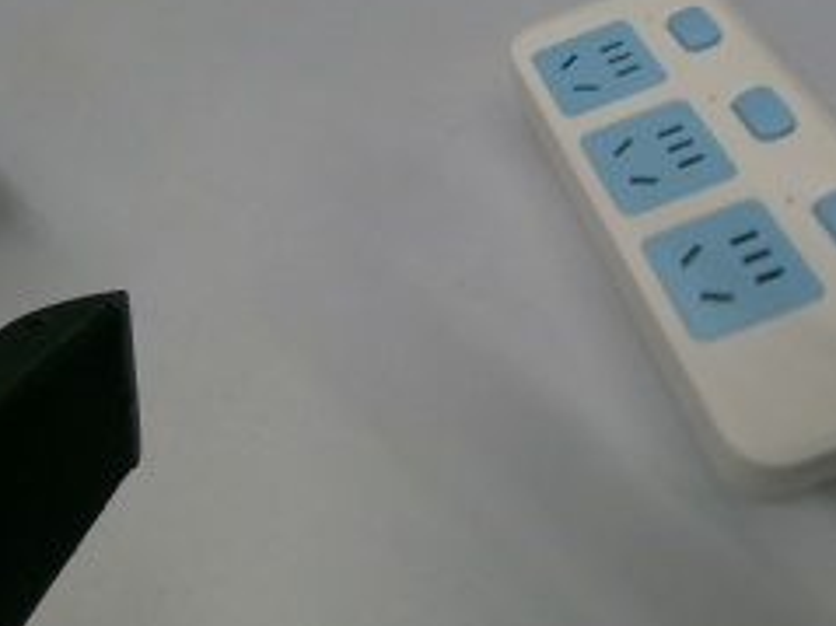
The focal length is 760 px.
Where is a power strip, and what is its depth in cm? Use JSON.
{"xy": [764, 239], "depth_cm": 19.3}
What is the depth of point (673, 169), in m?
0.212
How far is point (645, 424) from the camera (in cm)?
20.3
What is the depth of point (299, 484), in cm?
22.1
